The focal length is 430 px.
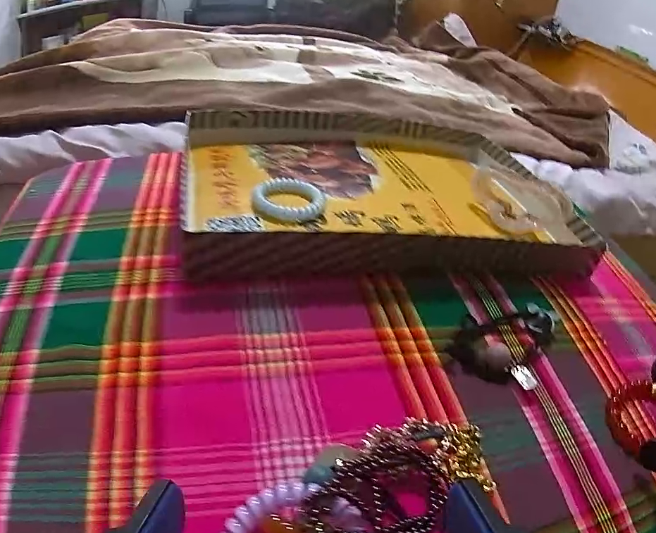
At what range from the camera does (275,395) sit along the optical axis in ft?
0.62

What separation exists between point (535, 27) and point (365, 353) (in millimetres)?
2248

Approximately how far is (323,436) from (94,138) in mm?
547

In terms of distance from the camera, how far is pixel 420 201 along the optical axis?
0.36 meters

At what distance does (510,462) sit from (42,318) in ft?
0.84

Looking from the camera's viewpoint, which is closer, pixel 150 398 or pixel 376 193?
pixel 150 398

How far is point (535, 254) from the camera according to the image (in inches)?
11.49

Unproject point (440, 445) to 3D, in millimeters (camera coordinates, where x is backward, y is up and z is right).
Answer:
(-176, -77, 51)

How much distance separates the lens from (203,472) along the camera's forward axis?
151 millimetres

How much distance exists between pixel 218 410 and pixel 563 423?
0.18 metres

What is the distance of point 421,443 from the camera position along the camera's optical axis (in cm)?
17.4

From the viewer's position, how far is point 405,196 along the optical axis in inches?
14.38

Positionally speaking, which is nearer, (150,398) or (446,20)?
(150,398)

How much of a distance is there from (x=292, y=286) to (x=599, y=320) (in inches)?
9.15

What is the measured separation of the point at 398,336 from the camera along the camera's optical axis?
23.3 centimetres

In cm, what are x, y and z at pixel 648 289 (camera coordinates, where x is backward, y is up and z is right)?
(-35.2, -0.2, 32.3)

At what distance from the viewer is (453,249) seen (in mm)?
271

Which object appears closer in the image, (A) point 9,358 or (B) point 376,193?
(A) point 9,358

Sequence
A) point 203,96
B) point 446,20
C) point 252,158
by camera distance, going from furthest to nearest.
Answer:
point 446,20
point 203,96
point 252,158

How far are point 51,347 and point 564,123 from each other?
1.32 m

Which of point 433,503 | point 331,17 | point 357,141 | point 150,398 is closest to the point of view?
point 433,503

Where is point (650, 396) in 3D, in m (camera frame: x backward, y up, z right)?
(-0.225, -0.073, 0.222)

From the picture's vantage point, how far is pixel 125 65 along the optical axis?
75.7 cm
